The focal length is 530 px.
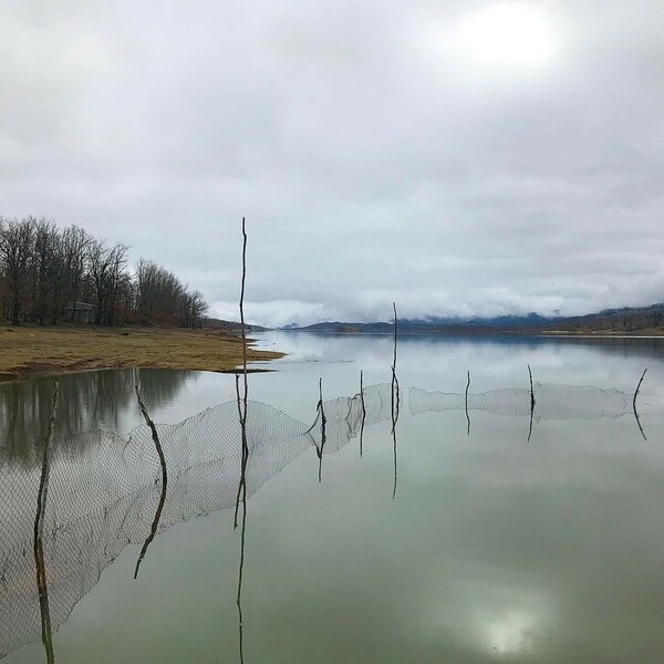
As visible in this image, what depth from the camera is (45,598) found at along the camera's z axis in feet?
21.5

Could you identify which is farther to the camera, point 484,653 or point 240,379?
point 240,379

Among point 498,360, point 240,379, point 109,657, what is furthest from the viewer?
point 498,360

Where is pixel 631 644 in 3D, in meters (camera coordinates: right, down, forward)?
(3.30, 3.45, 5.88)

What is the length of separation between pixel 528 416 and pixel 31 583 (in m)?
17.8

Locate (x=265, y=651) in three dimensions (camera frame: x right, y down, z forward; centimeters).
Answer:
(-73, 349, 583)

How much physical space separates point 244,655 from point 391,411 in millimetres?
15800

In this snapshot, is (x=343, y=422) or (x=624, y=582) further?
(x=343, y=422)

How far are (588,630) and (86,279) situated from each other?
257ft

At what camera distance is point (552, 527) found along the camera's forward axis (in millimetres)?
9219

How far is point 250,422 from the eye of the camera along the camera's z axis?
659 inches

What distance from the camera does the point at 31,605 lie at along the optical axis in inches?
251

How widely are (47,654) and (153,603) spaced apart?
1.30 meters

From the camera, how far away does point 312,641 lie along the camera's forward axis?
5.95 meters

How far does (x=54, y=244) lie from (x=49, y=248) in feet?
10.1

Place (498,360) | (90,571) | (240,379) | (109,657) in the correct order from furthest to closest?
(498,360) > (240,379) > (90,571) > (109,657)

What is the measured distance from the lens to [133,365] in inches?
1395

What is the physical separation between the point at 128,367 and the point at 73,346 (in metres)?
9.49

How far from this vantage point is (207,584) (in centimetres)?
729

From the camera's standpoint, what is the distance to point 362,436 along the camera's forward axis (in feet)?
55.4

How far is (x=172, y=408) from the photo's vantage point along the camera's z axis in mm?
20922

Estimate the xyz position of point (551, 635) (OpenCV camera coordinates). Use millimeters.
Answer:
(2493, 3447, 6043)
